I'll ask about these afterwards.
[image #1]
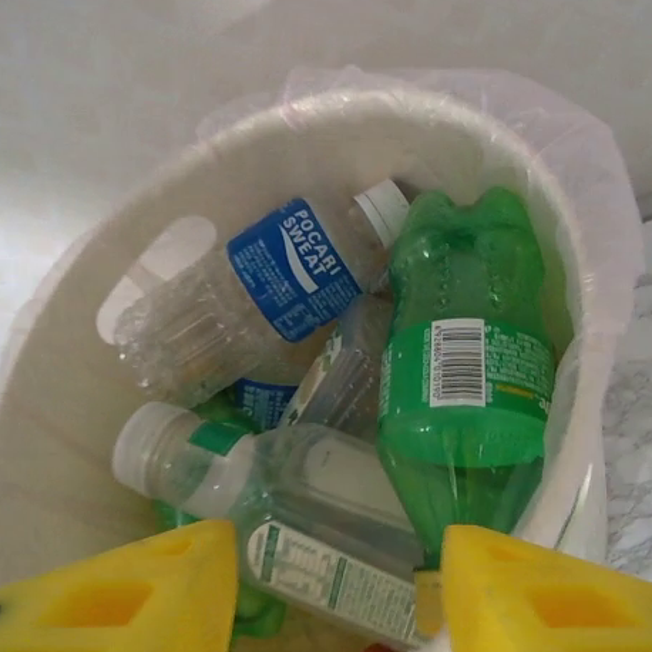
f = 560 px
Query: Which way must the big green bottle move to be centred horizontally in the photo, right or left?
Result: left
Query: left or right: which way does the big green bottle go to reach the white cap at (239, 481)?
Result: left
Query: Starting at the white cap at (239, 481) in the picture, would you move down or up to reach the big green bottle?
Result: up
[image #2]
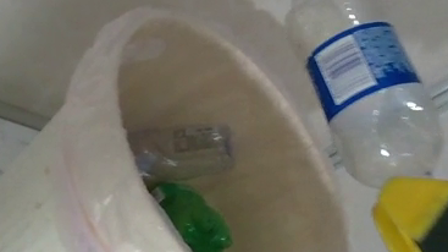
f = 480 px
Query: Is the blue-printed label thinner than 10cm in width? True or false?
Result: true
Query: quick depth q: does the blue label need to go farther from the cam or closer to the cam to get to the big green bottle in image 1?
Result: closer
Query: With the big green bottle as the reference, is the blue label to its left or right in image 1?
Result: left
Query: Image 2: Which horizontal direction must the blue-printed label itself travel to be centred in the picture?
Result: left
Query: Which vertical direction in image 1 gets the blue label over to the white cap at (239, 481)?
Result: down
